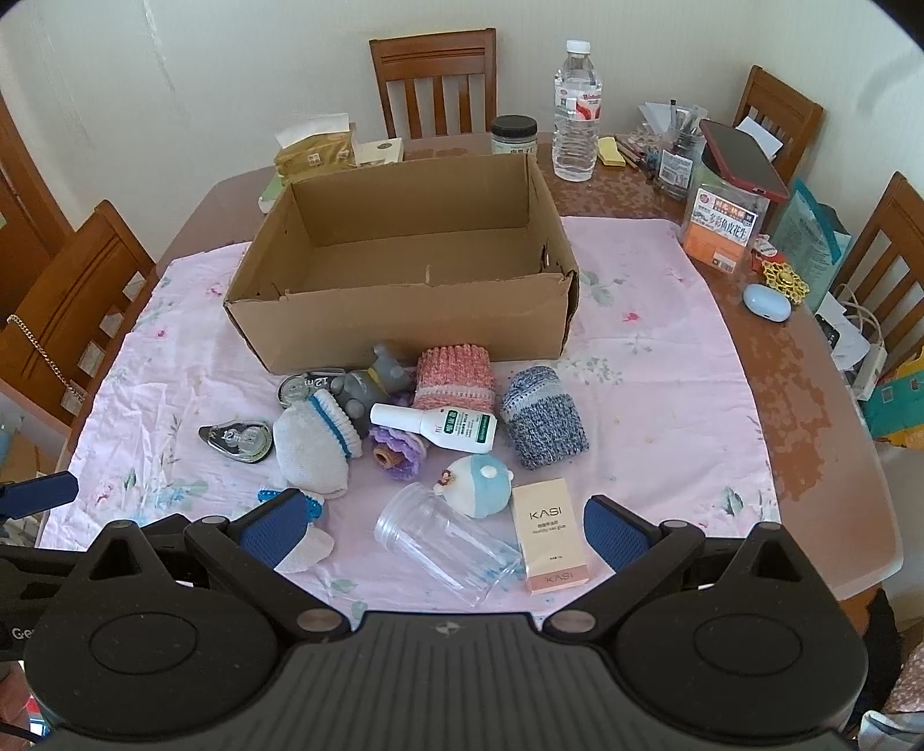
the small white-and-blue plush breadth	0.048 meters
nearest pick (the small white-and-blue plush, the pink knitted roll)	the small white-and-blue plush
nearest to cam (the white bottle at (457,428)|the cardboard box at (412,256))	the white bottle
